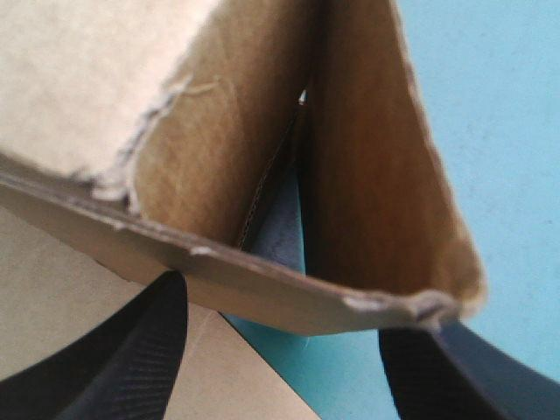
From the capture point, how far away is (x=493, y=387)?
0.227ft

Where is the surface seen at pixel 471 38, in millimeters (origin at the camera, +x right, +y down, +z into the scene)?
(126, -99, 287)

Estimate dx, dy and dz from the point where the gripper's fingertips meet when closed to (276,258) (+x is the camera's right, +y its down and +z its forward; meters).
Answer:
(-0.002, 0.006, 0.119)

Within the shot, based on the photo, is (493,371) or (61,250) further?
(61,250)

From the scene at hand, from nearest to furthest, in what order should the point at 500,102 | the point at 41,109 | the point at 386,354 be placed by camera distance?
the point at 41,109 < the point at 386,354 < the point at 500,102

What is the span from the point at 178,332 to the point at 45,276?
0.528 ft

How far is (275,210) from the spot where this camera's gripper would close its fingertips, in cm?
12.7

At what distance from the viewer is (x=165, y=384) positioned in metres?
0.104

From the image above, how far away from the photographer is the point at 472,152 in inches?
10.44

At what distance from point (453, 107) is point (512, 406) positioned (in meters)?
0.238

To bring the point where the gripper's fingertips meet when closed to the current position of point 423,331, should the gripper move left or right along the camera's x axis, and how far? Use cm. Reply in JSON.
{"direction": "right", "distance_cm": 2.9}

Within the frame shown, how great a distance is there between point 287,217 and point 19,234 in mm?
149

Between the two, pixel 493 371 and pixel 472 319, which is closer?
pixel 493 371

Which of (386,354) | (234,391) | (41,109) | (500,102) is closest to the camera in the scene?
(41,109)

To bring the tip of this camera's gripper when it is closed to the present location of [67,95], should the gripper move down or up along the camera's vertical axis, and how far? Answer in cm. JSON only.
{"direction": "up", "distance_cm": 4.6}

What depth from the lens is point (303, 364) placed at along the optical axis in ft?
0.756

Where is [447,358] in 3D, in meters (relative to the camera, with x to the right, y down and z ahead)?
(0.031, 0.031, 0.079)

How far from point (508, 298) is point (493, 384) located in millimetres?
197

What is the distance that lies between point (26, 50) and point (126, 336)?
0.176 ft

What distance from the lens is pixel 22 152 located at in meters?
0.064

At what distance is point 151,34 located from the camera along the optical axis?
0.070 metres

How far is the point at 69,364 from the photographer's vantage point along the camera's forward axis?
0.243ft

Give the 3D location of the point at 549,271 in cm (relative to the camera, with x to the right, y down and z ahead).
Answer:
(15.3, 4.6, 24.6)

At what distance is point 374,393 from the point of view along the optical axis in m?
0.227

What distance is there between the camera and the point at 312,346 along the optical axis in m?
0.233

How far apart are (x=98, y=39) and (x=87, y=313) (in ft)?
0.657

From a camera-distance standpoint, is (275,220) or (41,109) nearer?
(41,109)
